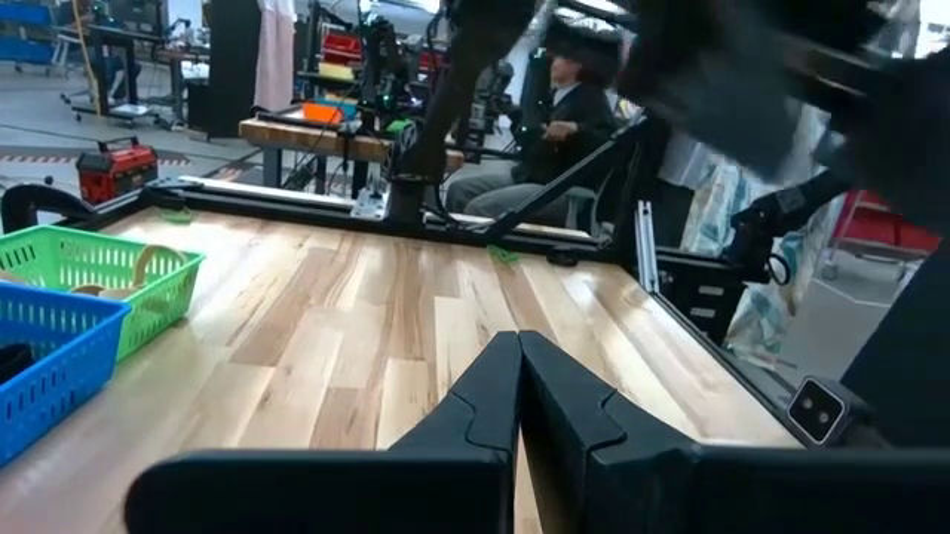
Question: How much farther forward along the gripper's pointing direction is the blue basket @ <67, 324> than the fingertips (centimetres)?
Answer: 20.0 cm.

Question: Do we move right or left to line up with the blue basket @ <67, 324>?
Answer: Left.

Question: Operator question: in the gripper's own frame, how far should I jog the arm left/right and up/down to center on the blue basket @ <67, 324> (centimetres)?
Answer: 29.6 cm left, then 9.2 cm down.

